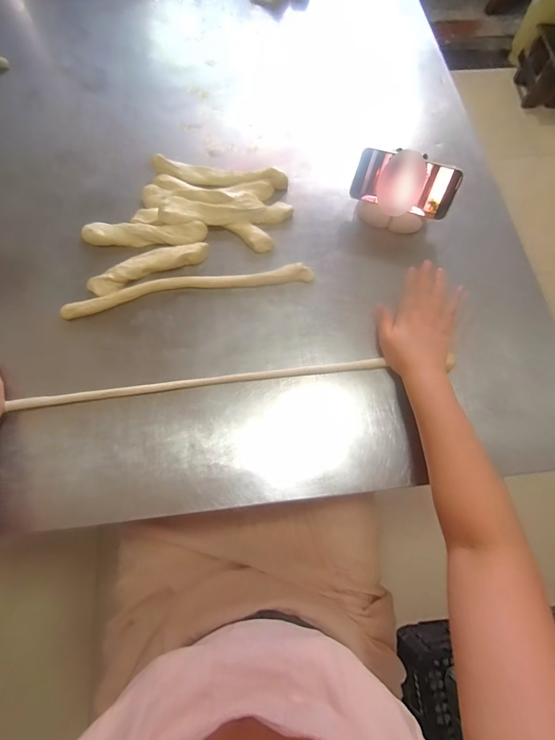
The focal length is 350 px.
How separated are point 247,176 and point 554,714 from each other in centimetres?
71.0

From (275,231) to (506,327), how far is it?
389 millimetres

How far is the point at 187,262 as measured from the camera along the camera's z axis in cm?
56.0

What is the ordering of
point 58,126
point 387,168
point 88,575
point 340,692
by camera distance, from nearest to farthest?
point 340,692
point 387,168
point 58,126
point 88,575

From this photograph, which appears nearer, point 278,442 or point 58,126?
point 278,442

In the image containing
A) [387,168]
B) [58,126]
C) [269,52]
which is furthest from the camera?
[269,52]

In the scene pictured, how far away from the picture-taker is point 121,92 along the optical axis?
69.2cm

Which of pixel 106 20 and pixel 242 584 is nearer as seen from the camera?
pixel 242 584

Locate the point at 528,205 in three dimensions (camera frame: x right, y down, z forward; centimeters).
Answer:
(107.0, -70.4, 151.3)

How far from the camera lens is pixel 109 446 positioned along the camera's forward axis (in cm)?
47.0

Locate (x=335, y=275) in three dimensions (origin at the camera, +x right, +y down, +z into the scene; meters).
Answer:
(0.090, -0.147, 0.553)

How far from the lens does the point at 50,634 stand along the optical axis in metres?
1.047

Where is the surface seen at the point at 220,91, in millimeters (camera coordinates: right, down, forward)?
(-115, -563, 717)

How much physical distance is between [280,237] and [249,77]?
1.361 feet

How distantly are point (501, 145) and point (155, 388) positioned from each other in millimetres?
2015

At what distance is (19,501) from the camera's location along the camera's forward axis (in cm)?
45.3

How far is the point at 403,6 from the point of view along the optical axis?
846mm

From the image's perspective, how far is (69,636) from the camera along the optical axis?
1064 mm

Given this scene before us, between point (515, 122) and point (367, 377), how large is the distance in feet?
6.568

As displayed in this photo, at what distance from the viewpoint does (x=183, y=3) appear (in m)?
0.806

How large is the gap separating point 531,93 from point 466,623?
2.303 meters

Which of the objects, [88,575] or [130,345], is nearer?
[130,345]

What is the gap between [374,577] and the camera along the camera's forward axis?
563mm
